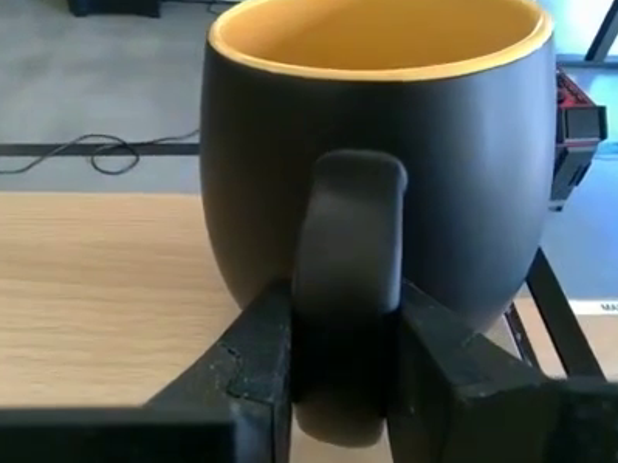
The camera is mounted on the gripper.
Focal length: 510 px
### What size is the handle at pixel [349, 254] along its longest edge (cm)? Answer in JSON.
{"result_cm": 5.6}

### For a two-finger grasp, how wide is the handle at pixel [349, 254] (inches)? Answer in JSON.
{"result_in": 0.7}

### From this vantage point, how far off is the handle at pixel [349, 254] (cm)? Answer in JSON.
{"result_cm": 8.9}

